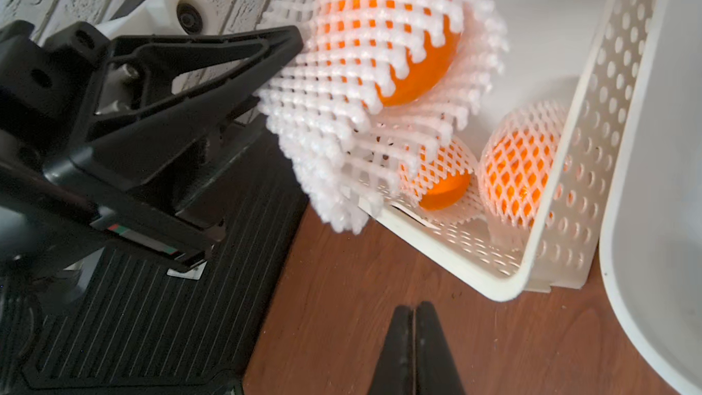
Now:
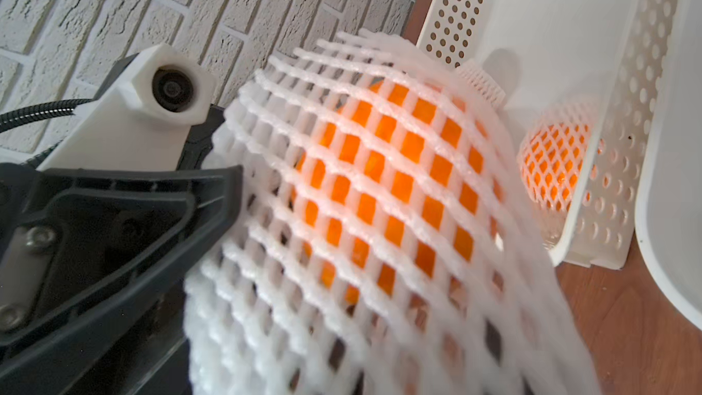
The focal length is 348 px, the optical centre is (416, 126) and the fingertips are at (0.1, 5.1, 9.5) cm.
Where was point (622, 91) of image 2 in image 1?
[592, 101]
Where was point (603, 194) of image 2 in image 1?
[567, 213]
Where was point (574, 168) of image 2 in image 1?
[538, 182]
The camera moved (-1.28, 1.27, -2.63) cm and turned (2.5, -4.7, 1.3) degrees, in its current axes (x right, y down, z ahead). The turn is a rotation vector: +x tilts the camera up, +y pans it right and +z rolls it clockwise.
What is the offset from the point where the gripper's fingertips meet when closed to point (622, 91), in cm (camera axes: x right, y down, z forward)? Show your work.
In image 1: (592, 101)
Lens distortion: small
Corrected for the turn = (592, 101) rotated by (-2.5, 4.7, -1.3) degrees = (629, 111)
Disparity in y = 111 − 91 = 20 px
Pixels from centre = 111 − 126 = -15 px
Depth = (focal length × move down − pixels from centre × move ahead) ÷ disparity = (348 × 1.27 − (-15) × (-2.63)) ÷ 20 = (441.96 − 39.45) ÷ 20 = 402.51 ÷ 20 = 20.1 cm
Right of the camera ≈ 12.0 cm
Down from the camera ≈ -1.9 cm
From the fingertips = (right, down, depth) − fingertips = (12.0, -1.9, 20.1) − (0.1, 5.1, 9.5) = (11.9, -7.0, 10.6) cm
Between the fingers? no
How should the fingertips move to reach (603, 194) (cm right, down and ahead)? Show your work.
In image 1: (567, 213)
Lens distortion: small
Corrected for the turn = (567, 213) rotated by (-2.5, 4.7, -1.3) degrees = (607, 229)
Disparity in y = 229 − 194 = 35 px
Pixels from centre = 229 − 126 = 103 px
Depth = (focal length × move down − pixels from centre × move ahead) ÷ disparity = (348 × 1.27 − 103 × (-2.63)) ÷ 35 = (441.96 − (-270.89)) ÷ 35 = 712.85 ÷ 35 = 20.4 cm
Right of the camera ≈ 11.0 cm
Down from the camera ≈ 3.7 cm
From the fingertips = (right, down, depth) − fingertips = (11.0, 3.7, 20.4) − (0.1, 5.1, 9.5) = (10.9, -1.4, 10.9) cm
Between the fingers? no
